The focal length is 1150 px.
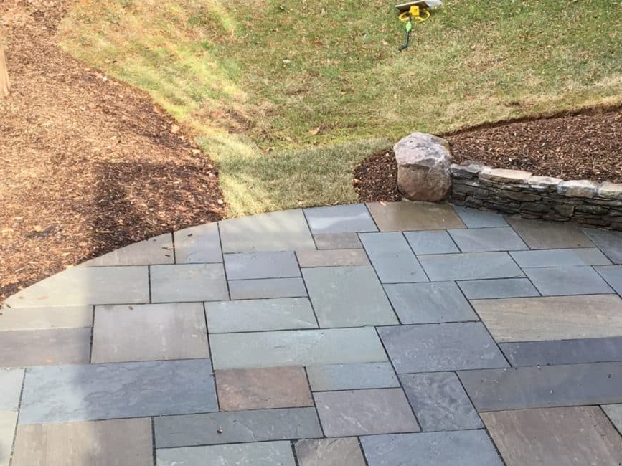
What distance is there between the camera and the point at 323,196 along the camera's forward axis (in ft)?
26.9

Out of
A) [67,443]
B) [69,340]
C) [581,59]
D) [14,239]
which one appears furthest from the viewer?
[581,59]

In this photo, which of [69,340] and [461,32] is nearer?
[69,340]

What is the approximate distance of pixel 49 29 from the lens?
11700 mm

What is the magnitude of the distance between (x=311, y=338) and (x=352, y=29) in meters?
7.26

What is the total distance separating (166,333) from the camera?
606 cm

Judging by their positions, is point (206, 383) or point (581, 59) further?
point (581, 59)

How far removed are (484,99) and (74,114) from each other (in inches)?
144

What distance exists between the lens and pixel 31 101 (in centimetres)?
917

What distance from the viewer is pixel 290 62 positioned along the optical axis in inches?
466

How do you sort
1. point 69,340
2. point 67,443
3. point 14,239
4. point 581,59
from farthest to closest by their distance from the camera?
point 581,59, point 14,239, point 69,340, point 67,443

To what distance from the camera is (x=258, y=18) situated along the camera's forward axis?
13022 mm

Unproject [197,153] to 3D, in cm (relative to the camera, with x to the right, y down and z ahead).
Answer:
(-88, -61, 907)

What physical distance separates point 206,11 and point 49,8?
1.76m

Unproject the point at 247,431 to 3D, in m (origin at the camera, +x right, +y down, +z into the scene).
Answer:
(-0.28, 0.88, 5.08)

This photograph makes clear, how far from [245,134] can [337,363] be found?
4.34 meters

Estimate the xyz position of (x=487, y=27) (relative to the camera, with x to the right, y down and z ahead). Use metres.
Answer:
(1.91, -2.20, 12.54)

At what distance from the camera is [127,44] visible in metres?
11.8

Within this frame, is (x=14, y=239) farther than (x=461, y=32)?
No

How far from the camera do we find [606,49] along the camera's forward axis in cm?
1143

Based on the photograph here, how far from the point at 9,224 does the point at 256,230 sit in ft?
5.05

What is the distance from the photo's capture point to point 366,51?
12095mm

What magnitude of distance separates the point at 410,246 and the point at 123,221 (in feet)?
6.08
